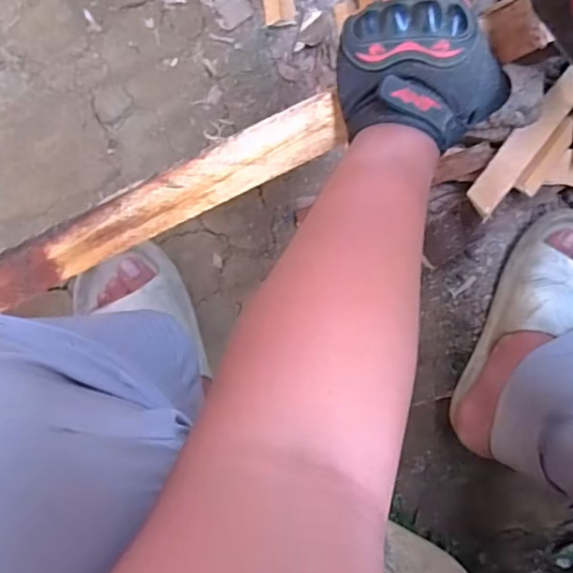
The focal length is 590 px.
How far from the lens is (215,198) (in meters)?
0.457

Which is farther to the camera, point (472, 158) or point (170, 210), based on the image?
point (472, 158)

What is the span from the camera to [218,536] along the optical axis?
0.649 feet

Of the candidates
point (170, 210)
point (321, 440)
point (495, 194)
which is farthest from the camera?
point (495, 194)

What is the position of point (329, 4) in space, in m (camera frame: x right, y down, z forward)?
(0.048, -0.323, 0.649)

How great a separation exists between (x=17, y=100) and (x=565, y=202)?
2.071 feet

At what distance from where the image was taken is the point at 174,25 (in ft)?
2.123

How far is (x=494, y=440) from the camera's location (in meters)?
0.596

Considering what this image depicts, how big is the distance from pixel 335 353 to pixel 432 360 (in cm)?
47.6

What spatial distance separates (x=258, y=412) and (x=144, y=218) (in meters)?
0.271

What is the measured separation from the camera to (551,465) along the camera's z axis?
1.764 feet

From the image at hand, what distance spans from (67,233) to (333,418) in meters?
0.315

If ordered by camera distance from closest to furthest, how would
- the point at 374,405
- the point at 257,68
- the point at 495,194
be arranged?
the point at 374,405 → the point at 495,194 → the point at 257,68

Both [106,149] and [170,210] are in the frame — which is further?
[106,149]

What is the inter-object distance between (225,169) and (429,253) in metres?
0.293

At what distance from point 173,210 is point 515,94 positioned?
370 mm

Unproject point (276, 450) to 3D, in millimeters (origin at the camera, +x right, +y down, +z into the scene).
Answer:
(-3, 60, 222)

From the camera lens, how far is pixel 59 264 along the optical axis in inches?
18.79

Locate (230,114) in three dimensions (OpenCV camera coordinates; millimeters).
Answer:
(-62, -194, 659)

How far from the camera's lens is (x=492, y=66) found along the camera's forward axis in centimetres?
38.6

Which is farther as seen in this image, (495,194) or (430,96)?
(495,194)

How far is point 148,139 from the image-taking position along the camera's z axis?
2.156ft

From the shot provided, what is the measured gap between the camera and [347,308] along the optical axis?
0.263m
